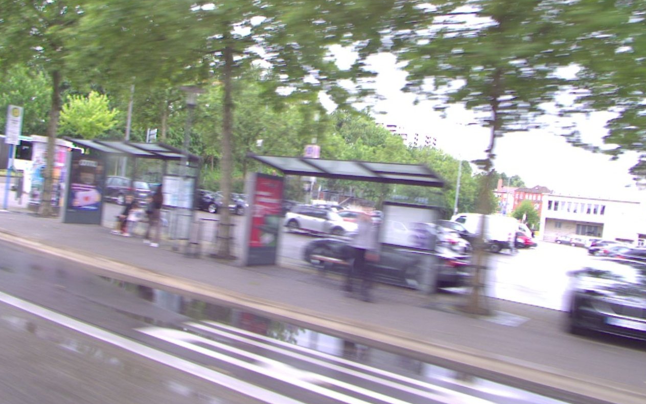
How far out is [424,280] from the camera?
1112 cm

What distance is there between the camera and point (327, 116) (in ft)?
48.9

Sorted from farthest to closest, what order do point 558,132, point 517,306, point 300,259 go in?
1. point 300,259
2. point 517,306
3. point 558,132

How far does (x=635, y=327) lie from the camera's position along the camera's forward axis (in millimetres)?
8136

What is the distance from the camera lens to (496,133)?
1019 centimetres

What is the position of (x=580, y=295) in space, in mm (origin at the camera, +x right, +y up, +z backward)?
(4597, -1614, -9011)

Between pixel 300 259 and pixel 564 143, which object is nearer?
pixel 564 143

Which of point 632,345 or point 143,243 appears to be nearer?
point 632,345

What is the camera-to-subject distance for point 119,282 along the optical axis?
902 cm

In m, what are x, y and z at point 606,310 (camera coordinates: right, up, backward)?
(4.73, -1.75, -8.41)

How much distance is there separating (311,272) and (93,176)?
29.0ft

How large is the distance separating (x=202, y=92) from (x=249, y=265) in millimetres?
4904

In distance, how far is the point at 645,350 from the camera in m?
8.65

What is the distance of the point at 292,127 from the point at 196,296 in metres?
35.2

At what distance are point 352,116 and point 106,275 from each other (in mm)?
7495

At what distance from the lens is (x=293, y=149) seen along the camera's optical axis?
44493mm

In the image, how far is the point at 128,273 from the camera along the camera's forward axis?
982 centimetres

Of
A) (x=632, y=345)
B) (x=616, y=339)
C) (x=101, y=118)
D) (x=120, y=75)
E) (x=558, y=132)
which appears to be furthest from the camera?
(x=101, y=118)

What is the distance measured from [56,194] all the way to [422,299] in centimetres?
1588

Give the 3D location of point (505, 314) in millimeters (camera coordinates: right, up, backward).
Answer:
(3865, -2294, -10617)

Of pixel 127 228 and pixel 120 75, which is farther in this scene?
pixel 127 228

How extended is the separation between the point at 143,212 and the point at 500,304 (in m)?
10.9

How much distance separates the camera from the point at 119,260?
416 inches
